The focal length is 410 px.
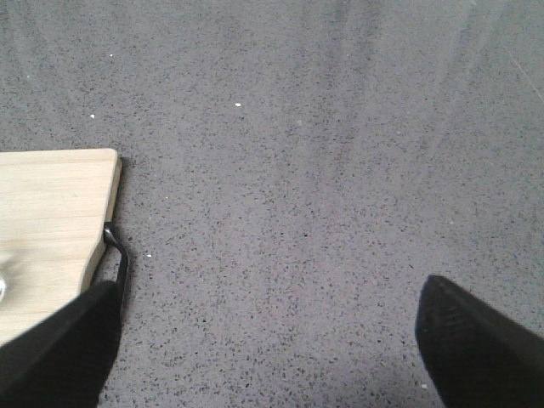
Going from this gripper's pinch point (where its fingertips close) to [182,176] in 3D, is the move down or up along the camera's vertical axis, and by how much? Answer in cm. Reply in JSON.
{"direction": "up", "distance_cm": 5.0}

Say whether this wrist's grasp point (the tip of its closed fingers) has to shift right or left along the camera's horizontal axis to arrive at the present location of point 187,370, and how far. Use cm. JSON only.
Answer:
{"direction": "left", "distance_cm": 6.1}

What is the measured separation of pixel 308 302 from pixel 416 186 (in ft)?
0.523

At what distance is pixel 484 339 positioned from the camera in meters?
0.088

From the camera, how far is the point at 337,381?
11.27 inches

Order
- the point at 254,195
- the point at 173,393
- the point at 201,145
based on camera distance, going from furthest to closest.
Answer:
the point at 201,145 → the point at 254,195 → the point at 173,393

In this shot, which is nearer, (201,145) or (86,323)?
(86,323)

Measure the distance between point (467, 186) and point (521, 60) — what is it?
24.2 cm

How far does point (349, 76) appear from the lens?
0.499 m

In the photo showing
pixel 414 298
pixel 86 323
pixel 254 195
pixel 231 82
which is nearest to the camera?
pixel 86 323

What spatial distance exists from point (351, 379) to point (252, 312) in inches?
3.28

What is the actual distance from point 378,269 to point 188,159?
0.206m

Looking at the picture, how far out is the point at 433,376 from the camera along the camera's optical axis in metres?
0.112

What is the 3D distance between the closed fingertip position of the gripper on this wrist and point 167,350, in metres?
0.209

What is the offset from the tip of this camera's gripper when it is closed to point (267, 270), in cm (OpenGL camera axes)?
(-0.7, -2.9, -21.9)

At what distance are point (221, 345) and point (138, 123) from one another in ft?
0.830

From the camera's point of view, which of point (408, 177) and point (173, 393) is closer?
point (173, 393)

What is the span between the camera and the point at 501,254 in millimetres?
352

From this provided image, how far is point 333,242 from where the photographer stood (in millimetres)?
355

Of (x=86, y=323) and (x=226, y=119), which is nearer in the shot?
(x=86, y=323)

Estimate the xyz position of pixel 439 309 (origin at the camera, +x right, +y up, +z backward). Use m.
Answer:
(0.042, -0.029, -0.106)

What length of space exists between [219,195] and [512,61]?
0.413 meters

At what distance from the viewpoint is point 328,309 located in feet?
1.041

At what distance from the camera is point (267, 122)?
0.445m

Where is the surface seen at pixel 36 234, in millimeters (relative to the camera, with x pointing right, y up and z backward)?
(-187, -31, -330)

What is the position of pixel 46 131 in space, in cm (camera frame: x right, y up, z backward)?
(-23.3, 6.5, -42.8)

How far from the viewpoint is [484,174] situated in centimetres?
40.6
